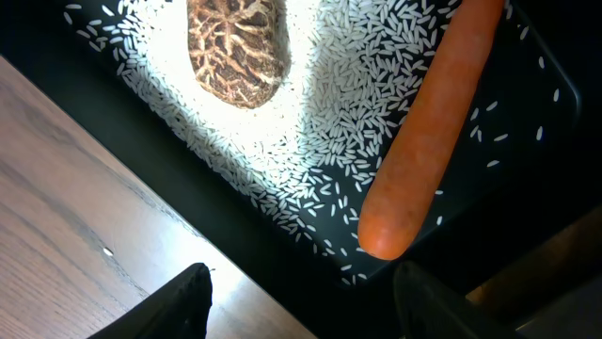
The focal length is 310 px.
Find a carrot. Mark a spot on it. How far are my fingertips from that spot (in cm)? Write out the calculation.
Where the fingertips would meet: at (300, 278), depth ≈ 9.5 cm
Carrot: at (398, 201), depth ≈ 14.4 cm
Ahead = object depth − fingertip depth = 14.4 − 9.5 = 4.9 cm
Right of the fingertips ≈ 4.6 cm
Down from the fingertips ≈ -1.9 cm
Straight-line distance = √(ahead² + right² + down²) = √(4.9² + 4.6² + (-1.9)²) = 7.0 cm
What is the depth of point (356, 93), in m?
0.16
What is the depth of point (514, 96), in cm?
15.5
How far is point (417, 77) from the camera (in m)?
0.15
